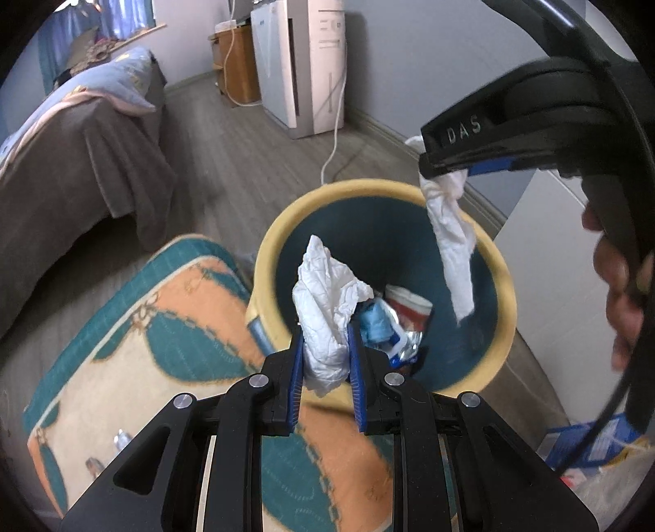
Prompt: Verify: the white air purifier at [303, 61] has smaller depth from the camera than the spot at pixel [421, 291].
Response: no

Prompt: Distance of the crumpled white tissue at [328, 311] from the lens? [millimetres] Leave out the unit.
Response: 128

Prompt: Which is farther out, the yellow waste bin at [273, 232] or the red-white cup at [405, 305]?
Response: red-white cup

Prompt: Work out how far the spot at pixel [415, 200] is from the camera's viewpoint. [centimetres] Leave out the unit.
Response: 29.2

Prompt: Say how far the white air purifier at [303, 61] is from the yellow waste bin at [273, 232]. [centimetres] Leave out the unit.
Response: 77.2

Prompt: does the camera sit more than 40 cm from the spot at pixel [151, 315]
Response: no

